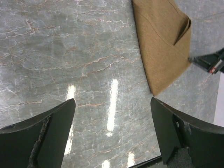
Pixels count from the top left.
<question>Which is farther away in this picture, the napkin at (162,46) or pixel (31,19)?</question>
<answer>The napkin at (162,46).</answer>
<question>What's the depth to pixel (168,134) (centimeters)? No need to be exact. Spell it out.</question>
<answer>Ten centimetres.</answer>
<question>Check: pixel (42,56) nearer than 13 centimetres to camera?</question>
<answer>No.</answer>
